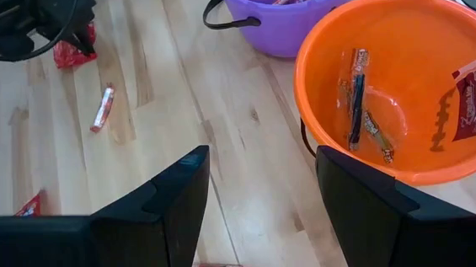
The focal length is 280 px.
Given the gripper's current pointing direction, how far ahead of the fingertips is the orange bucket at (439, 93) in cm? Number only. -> 17.2
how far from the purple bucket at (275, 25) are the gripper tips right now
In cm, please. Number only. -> 21.1
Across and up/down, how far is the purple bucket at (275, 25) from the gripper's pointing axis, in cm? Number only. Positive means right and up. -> (2.3, 4.1)
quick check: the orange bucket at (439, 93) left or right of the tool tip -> right
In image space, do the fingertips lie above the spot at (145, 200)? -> yes
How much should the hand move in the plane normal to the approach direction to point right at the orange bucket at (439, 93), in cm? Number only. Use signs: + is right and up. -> (18.9, -2.2)
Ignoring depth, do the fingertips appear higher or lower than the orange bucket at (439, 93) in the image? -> lower
